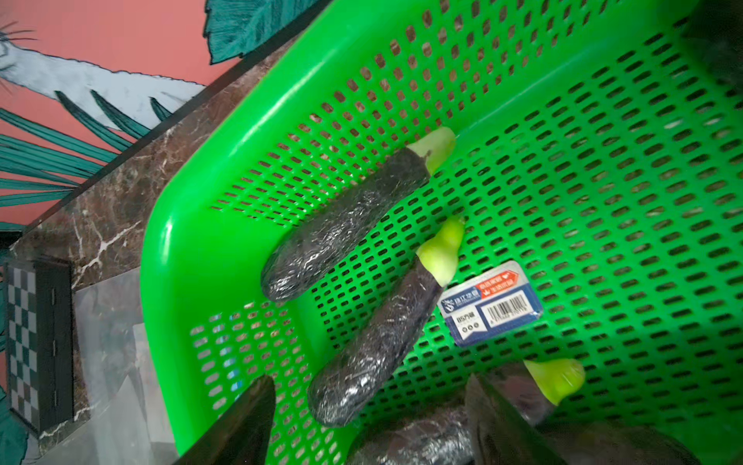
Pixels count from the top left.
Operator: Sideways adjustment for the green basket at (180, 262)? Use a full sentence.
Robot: The horizontal offset in the image from the tool tip to the green basket at (180, 262) is 110 mm to the left.
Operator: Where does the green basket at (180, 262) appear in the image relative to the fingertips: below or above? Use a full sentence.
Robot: The green basket at (180, 262) appears above the fingertips in the image.
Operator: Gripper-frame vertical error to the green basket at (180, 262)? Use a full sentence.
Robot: In the end effector frame, the vertical misalignment between the approach axis and the green basket at (180, 262) is 9 mm up.
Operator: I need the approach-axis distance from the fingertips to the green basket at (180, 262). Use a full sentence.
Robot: Ignoring sideways offset, the green basket at (180, 262) is ahead of the fingertips along the approach axis by 67 mm.
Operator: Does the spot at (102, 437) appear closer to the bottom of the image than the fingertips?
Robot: Yes.
